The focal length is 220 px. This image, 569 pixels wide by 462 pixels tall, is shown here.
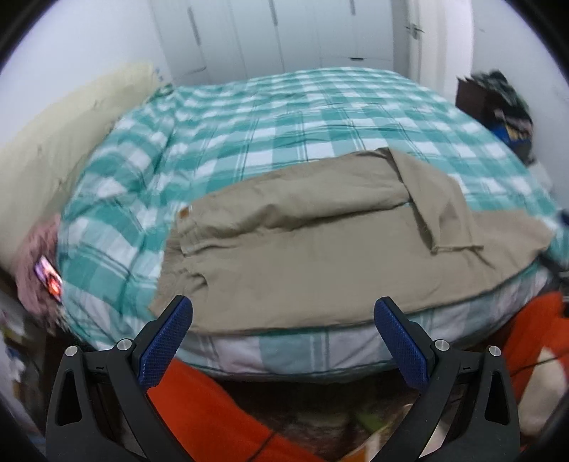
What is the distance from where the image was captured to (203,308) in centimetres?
30.7

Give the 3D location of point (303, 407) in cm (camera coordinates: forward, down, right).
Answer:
(55.2, 56.1, 7.1)

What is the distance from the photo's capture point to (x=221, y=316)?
29.7 centimetres

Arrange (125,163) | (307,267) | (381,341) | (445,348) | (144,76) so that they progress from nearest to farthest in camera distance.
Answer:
(445,348) → (381,341) → (307,267) → (125,163) → (144,76)

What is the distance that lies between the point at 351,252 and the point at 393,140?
0.434 metres

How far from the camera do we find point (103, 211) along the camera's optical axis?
1.339ft

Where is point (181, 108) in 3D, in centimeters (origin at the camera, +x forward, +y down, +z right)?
(94.5, -68.3, -53.8)

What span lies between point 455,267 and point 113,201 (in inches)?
30.18

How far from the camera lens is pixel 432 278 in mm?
280

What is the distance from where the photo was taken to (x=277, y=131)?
685 millimetres

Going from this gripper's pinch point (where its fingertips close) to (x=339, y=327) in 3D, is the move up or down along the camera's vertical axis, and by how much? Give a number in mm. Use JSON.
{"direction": "down", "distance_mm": 90}

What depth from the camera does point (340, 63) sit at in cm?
166.8

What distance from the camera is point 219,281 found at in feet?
1.121

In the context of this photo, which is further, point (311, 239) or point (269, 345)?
point (311, 239)

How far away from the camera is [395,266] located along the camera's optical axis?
31.9cm

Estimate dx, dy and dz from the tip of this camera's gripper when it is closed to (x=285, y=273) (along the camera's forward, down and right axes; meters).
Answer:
(0.223, 0.027, 0.006)

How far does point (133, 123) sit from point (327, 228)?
0.810 m

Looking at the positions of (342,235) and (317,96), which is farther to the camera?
(317,96)

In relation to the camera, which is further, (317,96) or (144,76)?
(144,76)

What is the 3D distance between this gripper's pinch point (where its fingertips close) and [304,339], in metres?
0.186

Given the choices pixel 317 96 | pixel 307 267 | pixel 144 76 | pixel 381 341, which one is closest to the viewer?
pixel 381 341

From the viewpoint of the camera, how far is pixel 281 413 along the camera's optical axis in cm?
54.5

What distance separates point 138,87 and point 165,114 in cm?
56.9

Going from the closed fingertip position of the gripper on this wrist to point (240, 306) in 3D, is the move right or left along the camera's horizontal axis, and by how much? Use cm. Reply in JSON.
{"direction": "left", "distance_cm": 6.1}

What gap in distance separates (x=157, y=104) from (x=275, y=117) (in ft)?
2.219

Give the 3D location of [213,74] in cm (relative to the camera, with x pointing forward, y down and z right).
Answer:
(172.8, -164.6, -69.9)

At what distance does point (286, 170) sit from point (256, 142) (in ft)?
0.653
